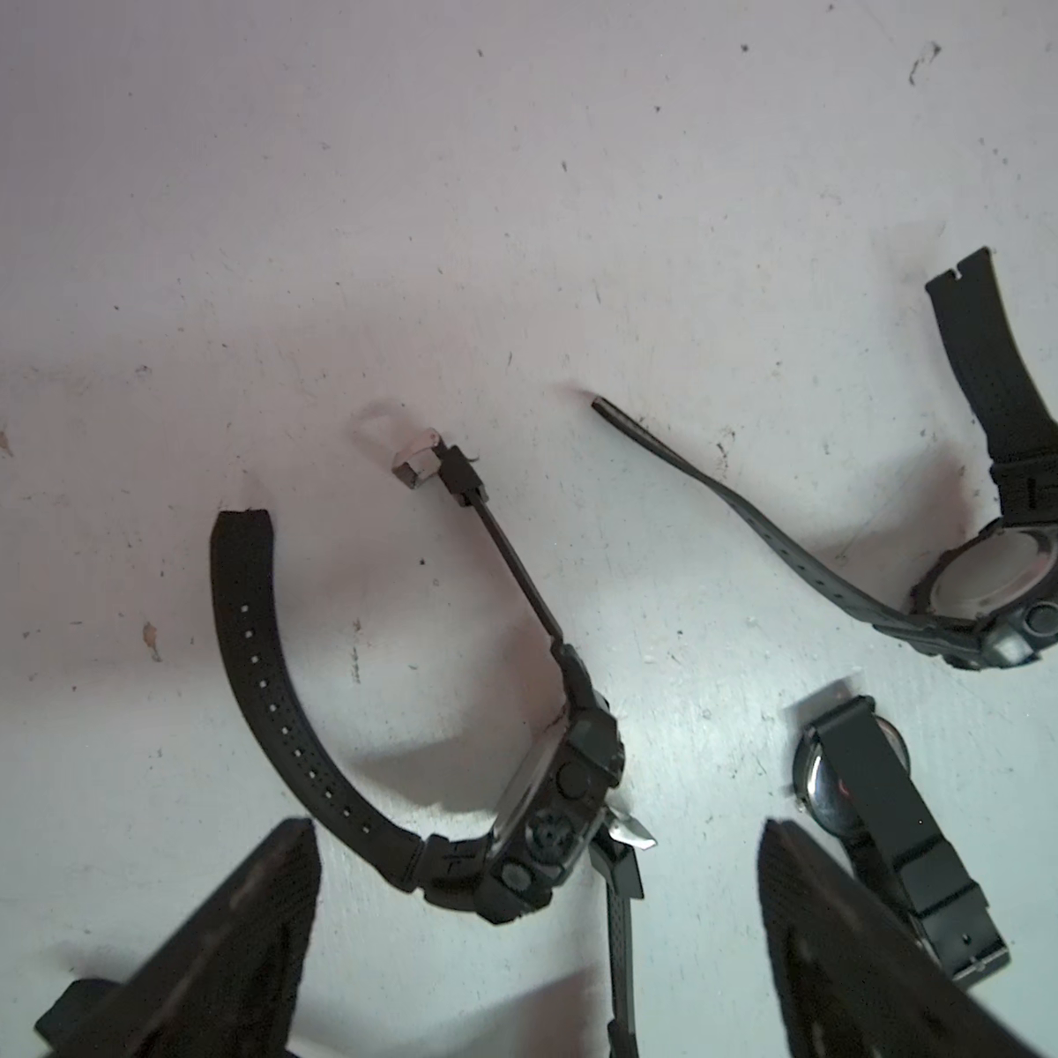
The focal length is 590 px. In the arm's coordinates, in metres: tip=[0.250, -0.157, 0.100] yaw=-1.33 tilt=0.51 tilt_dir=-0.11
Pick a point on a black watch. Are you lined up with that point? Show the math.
Black watch: at (556, 805)
Going straight down, the gripper lands at: (478, 700)
Error right in the image ≈ 0.013 m
Error up in the image ≈ -0.010 m
Image right, in the arm's axes = (cos(yaw), sin(yaw)) = (cos(-1.33), sin(-1.33)) = (0.238, -0.971)
Image up, in the arm's axes = (-sin(yaw), cos(yaw)) = (0.971, 0.238)
Move = error right * image right + error up * image up = 0.013 * (0.238, -0.971) + (-0.010) * (0.971, 0.238) = (-0.007, -0.015) m
Goal = tip + move = (0.250, -0.157) + (-0.007, -0.015) = (0.243, -0.172) m
Length of the move = sqrt((-0.007)^2 + (-0.015)^2) = 0.017 m
Lined up (within 0.02 m)? 0.017 < 0.02, so yes
